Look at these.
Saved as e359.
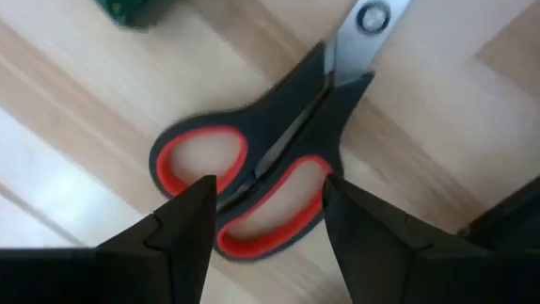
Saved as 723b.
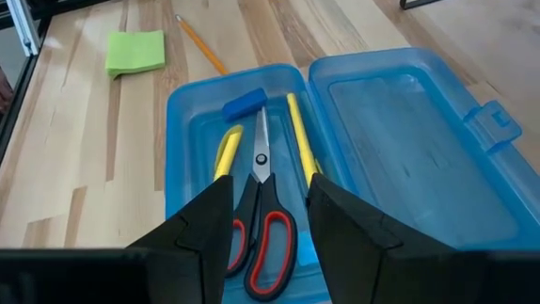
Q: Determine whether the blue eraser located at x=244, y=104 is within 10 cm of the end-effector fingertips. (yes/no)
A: no
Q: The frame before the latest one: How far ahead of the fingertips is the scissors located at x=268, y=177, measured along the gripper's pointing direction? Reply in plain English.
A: Roughly 2.3 cm ahead of the tips.
